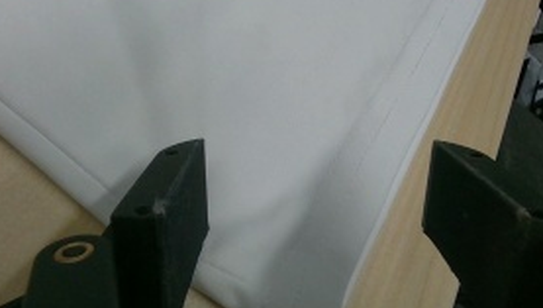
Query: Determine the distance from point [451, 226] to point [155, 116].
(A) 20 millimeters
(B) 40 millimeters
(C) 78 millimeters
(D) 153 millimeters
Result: C
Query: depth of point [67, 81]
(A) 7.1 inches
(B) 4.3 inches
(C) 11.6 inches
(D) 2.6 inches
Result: B
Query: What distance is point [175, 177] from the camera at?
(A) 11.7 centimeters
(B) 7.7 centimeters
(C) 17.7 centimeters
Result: B
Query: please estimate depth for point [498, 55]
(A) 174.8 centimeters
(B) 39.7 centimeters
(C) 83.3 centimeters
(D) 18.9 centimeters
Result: D
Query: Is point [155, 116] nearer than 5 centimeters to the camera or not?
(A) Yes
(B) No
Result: B
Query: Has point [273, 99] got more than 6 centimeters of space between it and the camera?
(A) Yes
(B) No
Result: A
